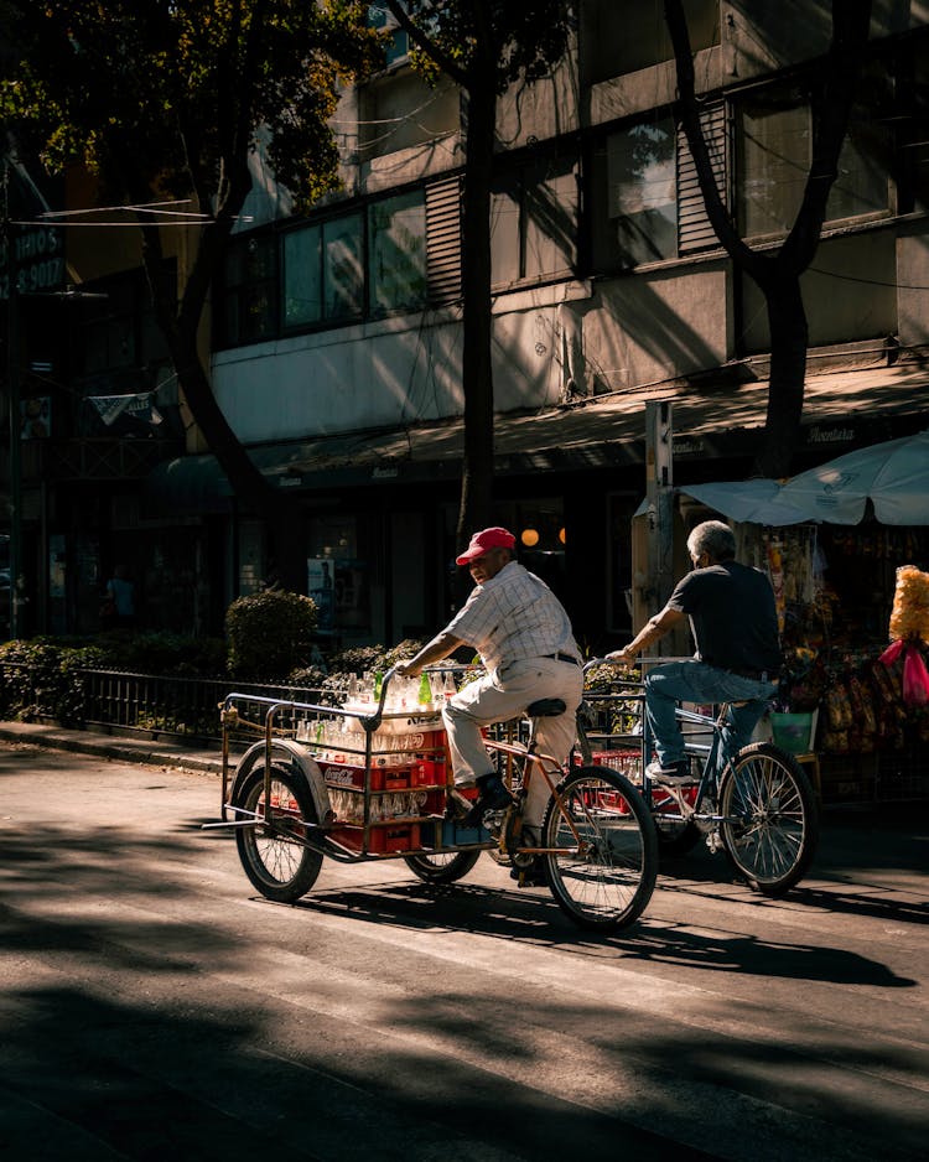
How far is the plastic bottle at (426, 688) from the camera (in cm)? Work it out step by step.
Endpoints: (426, 671), (426, 710)
Real size: about 20.1 cm
Size in pixels = 710 - 671 = 39 px
Focal length: about 1600 px
Distance from the camera = focal length * real size / size in pixels = 1600 * 20.1 / 39 = 824.6 cm
